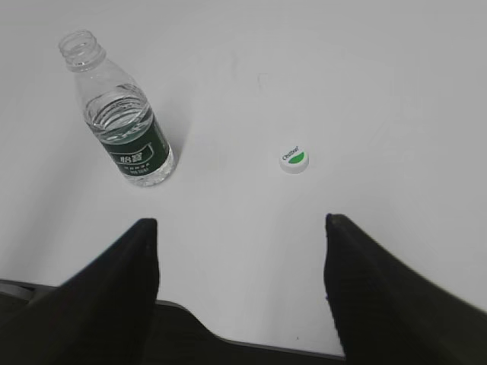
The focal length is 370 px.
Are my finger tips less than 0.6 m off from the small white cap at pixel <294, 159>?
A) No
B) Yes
B)
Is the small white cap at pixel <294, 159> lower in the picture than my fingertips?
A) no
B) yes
A)
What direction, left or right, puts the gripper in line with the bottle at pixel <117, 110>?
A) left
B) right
A)
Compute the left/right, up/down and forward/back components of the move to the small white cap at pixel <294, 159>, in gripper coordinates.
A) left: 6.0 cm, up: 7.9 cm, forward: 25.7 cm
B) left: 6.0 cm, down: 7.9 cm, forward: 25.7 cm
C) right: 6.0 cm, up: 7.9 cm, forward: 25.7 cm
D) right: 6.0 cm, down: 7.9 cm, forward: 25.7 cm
D)
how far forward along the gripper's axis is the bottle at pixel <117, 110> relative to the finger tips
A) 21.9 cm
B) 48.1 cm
A)
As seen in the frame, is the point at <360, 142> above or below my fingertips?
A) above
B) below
A)
